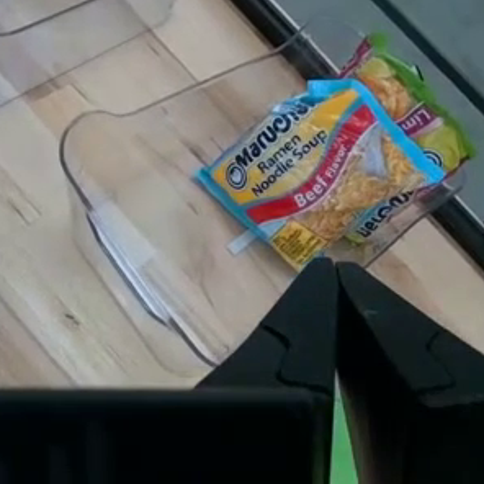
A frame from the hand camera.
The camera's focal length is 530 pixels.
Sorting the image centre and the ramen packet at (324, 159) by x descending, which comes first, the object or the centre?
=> The object.
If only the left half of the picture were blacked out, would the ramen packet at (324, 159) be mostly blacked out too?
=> No.
